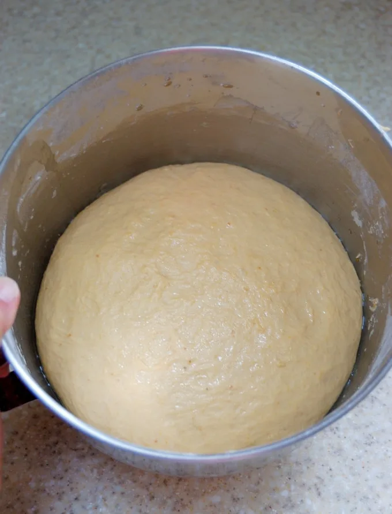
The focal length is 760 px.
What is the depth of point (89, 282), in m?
0.462
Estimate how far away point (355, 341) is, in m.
0.472
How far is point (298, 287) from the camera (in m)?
0.467
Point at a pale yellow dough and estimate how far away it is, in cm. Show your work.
Location: (199, 310)
Edge pixels: (38, 315), (361, 308)
Apparent span = √((361 - 38)² + (315 - 308)²) = 323 px
Physical span ≈ 19.5 cm
Depth = focal length × physical span / apparent span = 760 × 19.5 / 323 = 45.9 cm
